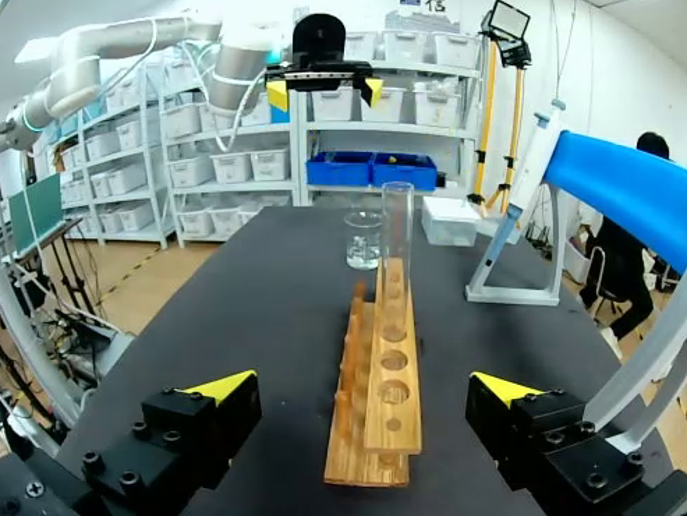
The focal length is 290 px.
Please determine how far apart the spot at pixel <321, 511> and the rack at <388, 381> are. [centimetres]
Approximately 12.5 cm.
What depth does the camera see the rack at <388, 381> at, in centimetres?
Maybe 19.0 cm.
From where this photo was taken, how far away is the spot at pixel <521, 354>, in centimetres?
It's roughly 30.2 cm from the lens.
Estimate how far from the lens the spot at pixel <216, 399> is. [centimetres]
Around 7.6 cm.
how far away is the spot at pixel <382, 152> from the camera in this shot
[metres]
About 2.271 m.
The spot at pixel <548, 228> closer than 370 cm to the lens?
yes
